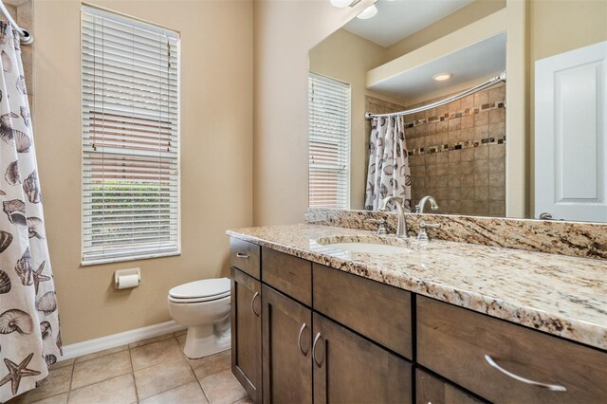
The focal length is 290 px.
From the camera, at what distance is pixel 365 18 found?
1.62 meters

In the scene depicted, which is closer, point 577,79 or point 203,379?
point 577,79

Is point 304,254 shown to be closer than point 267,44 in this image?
Yes

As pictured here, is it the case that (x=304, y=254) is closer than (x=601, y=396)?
No

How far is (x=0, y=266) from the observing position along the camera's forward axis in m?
1.44

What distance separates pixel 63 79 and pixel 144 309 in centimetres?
167

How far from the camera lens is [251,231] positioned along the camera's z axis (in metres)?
1.56

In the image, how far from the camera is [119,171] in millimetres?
2105

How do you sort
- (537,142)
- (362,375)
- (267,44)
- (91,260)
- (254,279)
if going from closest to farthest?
(362,375) < (537,142) < (254,279) < (91,260) < (267,44)

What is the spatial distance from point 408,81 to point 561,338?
127 centimetres

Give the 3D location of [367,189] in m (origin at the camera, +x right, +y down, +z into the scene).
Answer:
(0.36, -0.07, 1.64)

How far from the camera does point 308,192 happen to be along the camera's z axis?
2.04 metres

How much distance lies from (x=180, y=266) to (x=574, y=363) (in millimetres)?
2345

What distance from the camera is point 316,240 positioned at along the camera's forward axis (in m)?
1.29

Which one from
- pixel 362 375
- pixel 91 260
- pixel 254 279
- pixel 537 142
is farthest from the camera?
pixel 91 260

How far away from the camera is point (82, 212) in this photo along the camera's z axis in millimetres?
1967

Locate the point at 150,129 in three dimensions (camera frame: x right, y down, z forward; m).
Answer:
(-1.16, -0.55, 2.21)

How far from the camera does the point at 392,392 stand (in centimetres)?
73

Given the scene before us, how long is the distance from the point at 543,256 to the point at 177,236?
2.25m

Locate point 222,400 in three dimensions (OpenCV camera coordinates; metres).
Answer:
(-0.43, 1.05, 1.53)

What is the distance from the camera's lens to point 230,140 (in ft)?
8.34

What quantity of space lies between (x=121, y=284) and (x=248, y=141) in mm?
1480

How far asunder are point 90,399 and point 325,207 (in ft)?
5.46
